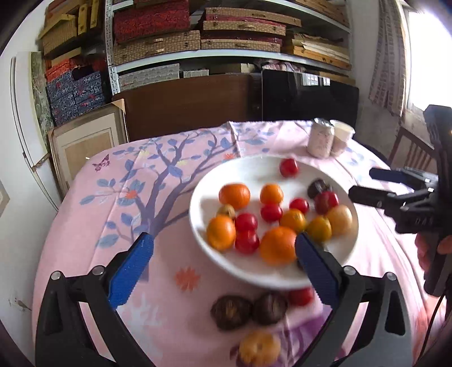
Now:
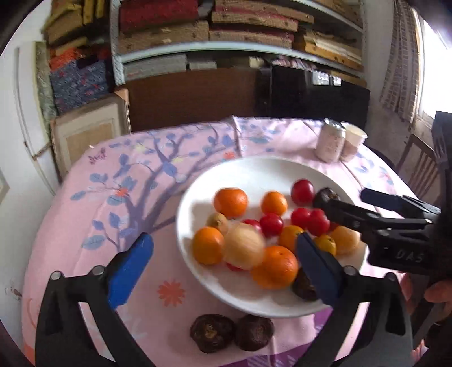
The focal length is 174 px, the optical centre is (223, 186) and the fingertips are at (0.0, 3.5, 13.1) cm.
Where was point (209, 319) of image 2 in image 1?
[228, 299]
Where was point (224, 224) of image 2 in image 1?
[233, 214]
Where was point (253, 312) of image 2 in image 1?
[268, 284]
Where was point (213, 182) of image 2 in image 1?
[219, 180]
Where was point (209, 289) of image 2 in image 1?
[227, 268]
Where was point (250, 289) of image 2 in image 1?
[261, 268]
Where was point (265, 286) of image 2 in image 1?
[274, 262]
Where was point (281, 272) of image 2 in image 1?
[286, 247]
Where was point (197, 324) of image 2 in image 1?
[218, 305]
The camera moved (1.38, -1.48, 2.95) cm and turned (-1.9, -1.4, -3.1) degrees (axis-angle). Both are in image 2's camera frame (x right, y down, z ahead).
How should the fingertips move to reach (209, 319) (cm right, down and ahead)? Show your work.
Same point in image 1: (228, 299)
Lens distortion: too large to triangulate
Depth ≈ 12.6 cm
Right of the camera ≈ -1.3 cm
Down from the camera ≈ 12.3 cm
Offset = (right, down, depth) - fingertips = (-1.3, 12.3, 12.6) - (0.0, 3.5, 13.1) = (-1.3, 8.8, -0.5) cm
Is that point where the fingertips would close? no
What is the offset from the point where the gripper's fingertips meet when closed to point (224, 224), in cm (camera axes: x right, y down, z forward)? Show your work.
Same point in image 1: (233, 214)
Lens distortion: too large to triangulate
Depth ≈ 19.8 cm
Right of the camera ≈ 0.1 cm
Down from the camera ≈ 4.5 cm
Offset = (right, down, depth) - fingertips = (0.1, 4.5, 19.8) - (0.0, 3.5, 13.1) = (0.1, 1.0, 6.7) cm
Is that point where the fingertips would close? no
